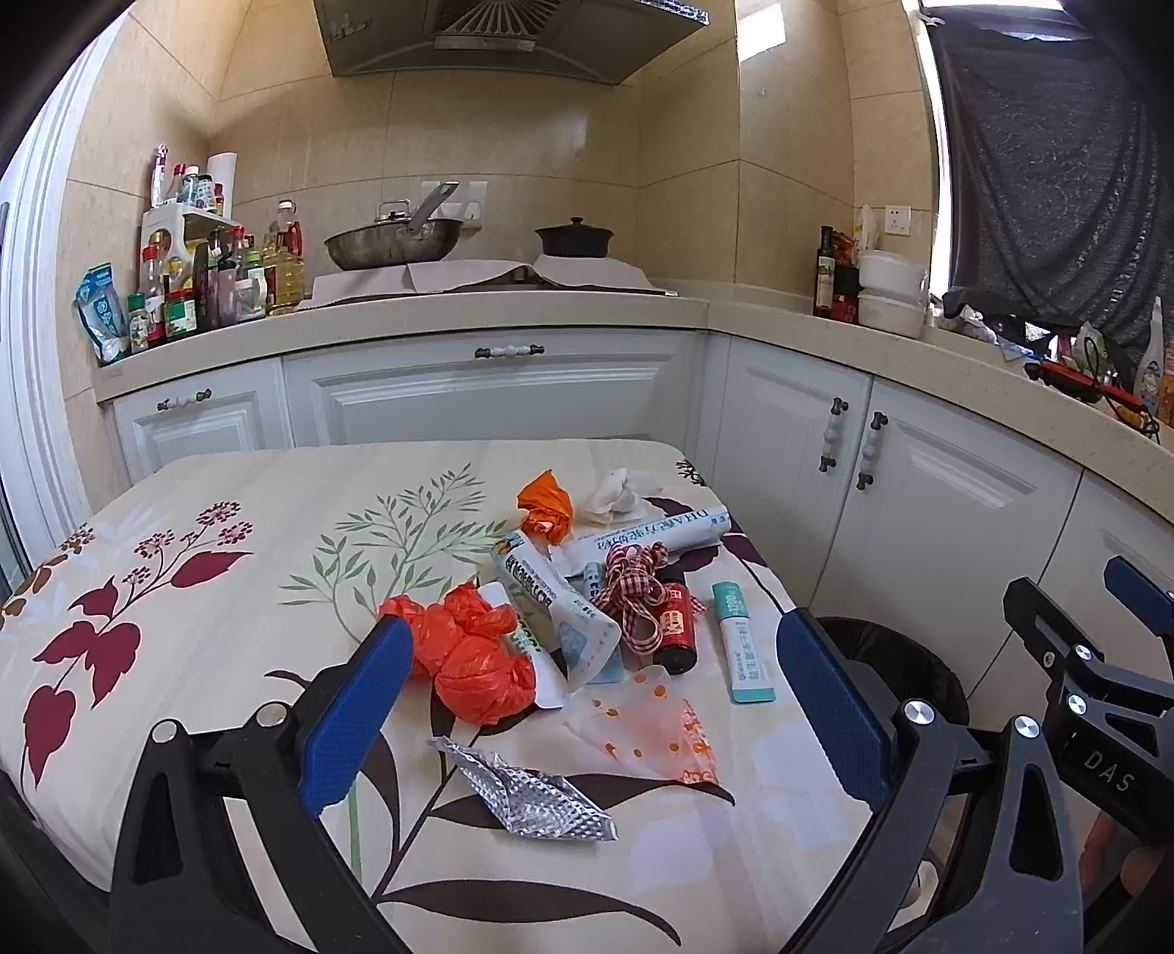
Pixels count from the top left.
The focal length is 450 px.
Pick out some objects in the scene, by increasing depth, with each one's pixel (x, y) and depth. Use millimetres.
silver foil wrapper: [527, 803], 145 mm
red plastic bag: [479, 681], 175 mm
orange crumpled wrapper: [458, 643], 185 mm
orange dotted plastic bag: [641, 721], 197 mm
white squeeze tube: [552, 691], 207 mm
white squeeze tube: [750, 682], 215 mm
white squeeze tube: [587, 638], 216 mm
red cylindrical bottle: [677, 653], 219 mm
red checkered scrunchie: [631, 591], 239 mm
white squeeze tube: [703, 527], 322 mm
orange crumpled wrapper: [548, 505], 333 mm
white crumpled tissue: [618, 496], 371 mm
black trash bin: [909, 668], 449 mm
black cooking pot: [576, 238], 934 mm

